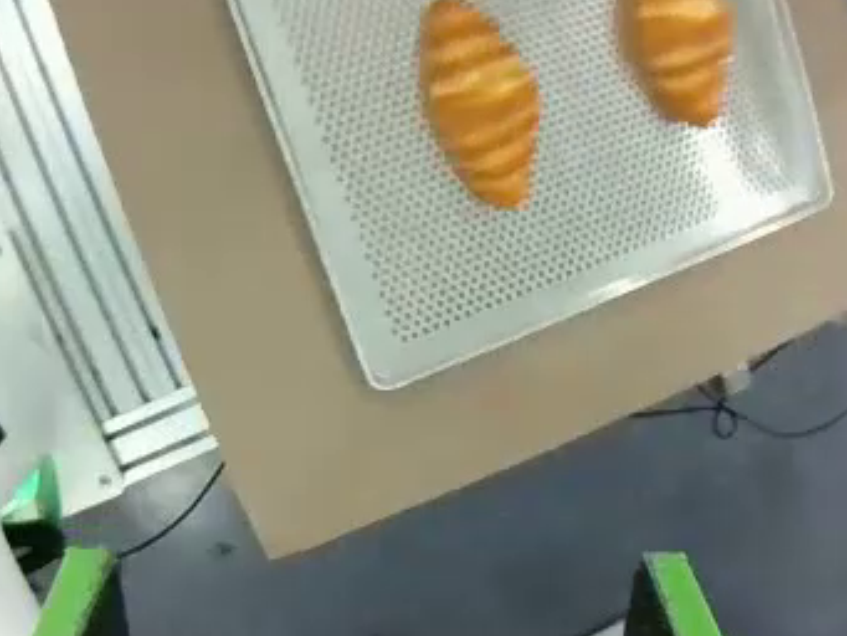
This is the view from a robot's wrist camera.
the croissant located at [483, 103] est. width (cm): 7
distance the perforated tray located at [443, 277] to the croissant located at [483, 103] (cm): 13
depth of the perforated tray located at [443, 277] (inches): 24
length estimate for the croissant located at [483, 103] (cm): 12
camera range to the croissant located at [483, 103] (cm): 56
